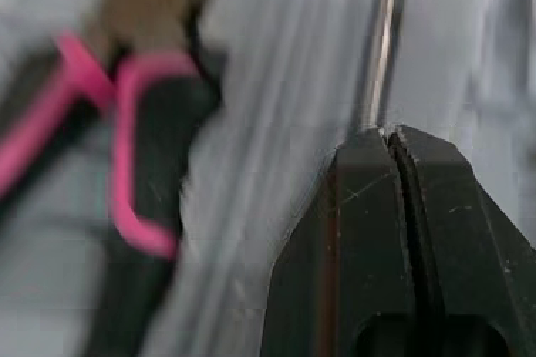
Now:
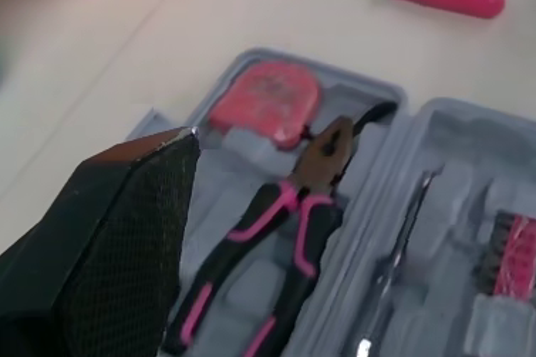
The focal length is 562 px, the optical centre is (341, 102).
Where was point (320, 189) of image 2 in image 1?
[159, 43]
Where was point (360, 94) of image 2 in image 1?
out of view
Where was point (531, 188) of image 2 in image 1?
out of view
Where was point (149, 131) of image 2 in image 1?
out of view
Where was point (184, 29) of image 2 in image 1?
out of view
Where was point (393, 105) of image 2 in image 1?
out of view
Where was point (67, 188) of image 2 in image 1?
on the gripper
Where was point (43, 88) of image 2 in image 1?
out of view
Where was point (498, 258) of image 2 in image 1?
out of view
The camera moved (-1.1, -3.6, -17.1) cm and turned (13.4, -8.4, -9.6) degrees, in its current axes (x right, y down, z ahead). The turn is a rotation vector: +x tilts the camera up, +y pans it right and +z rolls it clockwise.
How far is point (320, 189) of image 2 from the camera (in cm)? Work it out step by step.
Match in image 1: (159, 43)
Lens distortion: small
Corrected for the turn = (159, 43) rotated by (-13.4, 8.4, 9.6) degrees = (248, 153)
Parallax in x = 248 - 320 = -72 px
Pixels from centre = 248 - 341 = -93 px
Depth = (focal length * move right - pixels from centre * move ahead) / parallax = (562 * (-1.1) - (-93) * (-17.1)) / (-72) = (-618.2 - 1590.3) / (-72) = -2208.5 / (-72) = 30.7 cm
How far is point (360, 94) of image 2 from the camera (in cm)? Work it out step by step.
Match in image 1: out of view, so can't triangulate
Depth ≈ 35.2 cm
